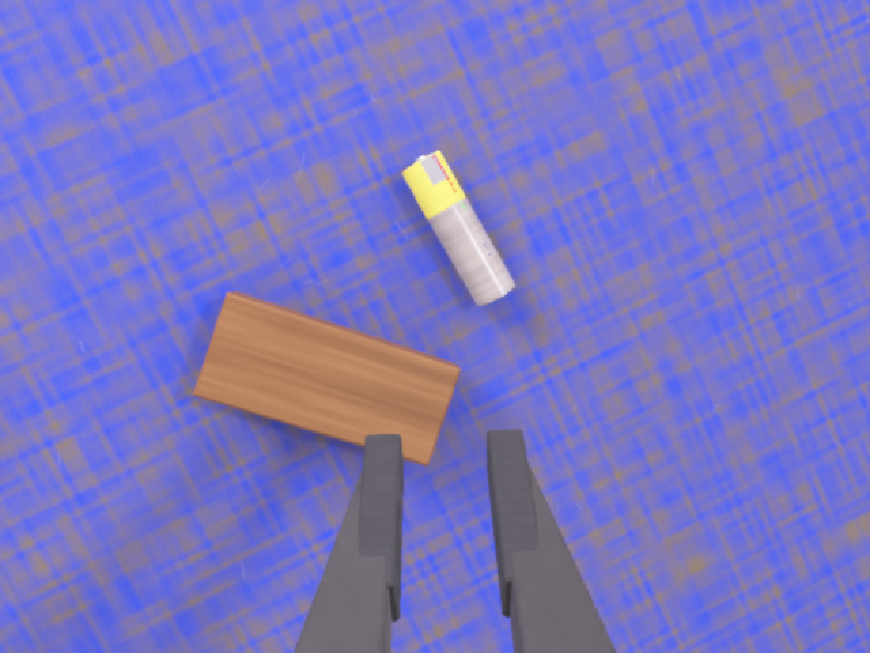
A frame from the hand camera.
how far do the fingers have to go forward to get to the block
Answer:
2.4 inches
Would moving the gripper 2.2 inches in its pointing direction leave it still before the battery? Reply YES or NO.
Answer:
YES
Need the left-right offset of the block wrt the fingertips.
Answer:
1.3 inches left
Can you tell me the distance from the gripper's fingers to the spot at pixel <55, 548>?
Answer:
6.1 inches
From the tips of the fingers, how far forward along the approach axis is the spot at pixel <806, 264>?
Answer:
4.4 inches
